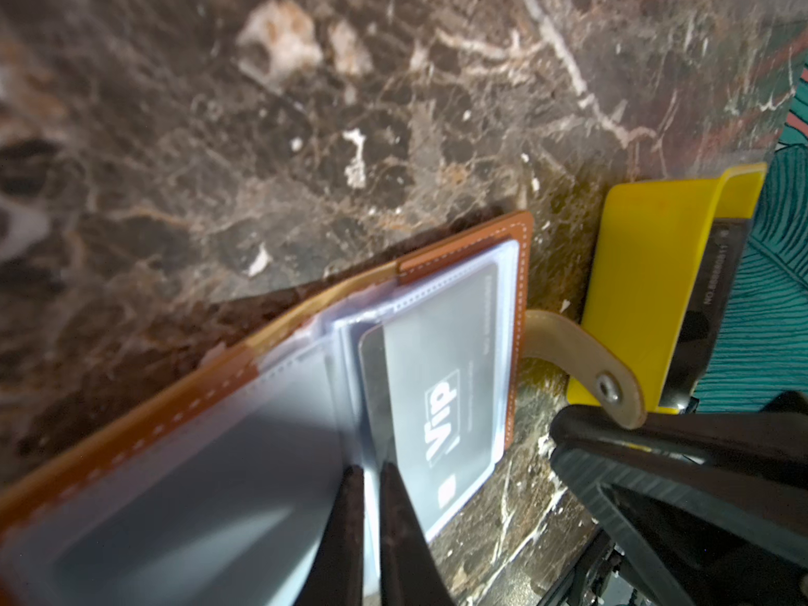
Need to know: does aligning with the yellow tray at pixel (648, 283) require a leftward move of the jaws?
No.
Give the vertical distance between the gripper's pointing direction and the yellow tray at pixel (648, 283) in the hand-mounted camera view. Answer in cm.
2.0 centimeters up.
Report the distance the yellow tray at pixel (648, 283) lies ahead of the fingertips along the gripper's heading. Answer in cm.
About 7.2 centimeters.
